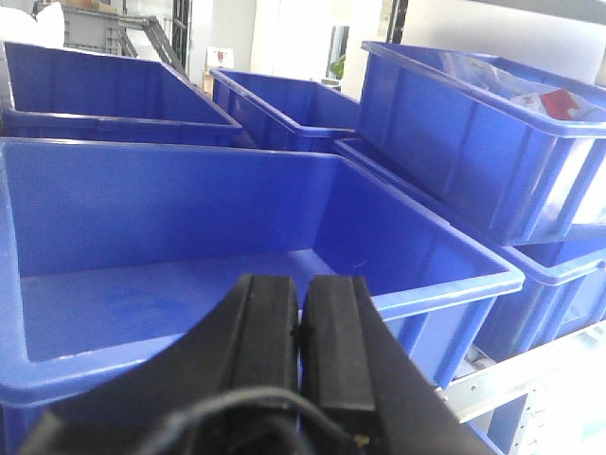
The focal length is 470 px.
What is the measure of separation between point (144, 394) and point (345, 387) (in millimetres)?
30

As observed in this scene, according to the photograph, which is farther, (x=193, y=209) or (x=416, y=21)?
(x=416, y=21)

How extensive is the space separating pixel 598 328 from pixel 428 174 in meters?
0.390

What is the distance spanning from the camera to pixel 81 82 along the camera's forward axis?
3.464 ft

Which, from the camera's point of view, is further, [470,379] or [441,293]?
[470,379]

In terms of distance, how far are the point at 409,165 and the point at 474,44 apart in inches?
20.22

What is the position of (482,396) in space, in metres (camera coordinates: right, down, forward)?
(0.257, 0.258, 0.637)

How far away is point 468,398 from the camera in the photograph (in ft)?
2.026

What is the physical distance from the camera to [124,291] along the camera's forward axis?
56.8 cm

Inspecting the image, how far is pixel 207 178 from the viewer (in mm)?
627

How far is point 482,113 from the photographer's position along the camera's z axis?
63.9 cm

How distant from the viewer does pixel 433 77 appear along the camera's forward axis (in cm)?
71.0

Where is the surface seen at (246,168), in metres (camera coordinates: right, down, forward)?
(-0.064, -0.054, 0.653)

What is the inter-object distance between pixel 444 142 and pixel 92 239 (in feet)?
1.679

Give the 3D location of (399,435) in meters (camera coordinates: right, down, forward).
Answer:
(0.014, 0.030, 0.062)

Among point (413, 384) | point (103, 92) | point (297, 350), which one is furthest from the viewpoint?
point (103, 92)

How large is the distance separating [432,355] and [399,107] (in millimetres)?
446

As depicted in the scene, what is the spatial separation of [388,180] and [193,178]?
335 mm

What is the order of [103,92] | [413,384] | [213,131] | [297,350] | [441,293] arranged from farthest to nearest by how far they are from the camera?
[103,92]
[213,131]
[441,293]
[297,350]
[413,384]

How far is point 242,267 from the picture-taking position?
679 millimetres

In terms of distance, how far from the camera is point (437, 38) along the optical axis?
1.194 m

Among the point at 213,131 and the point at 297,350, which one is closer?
the point at 297,350

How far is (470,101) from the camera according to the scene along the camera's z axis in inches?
25.87
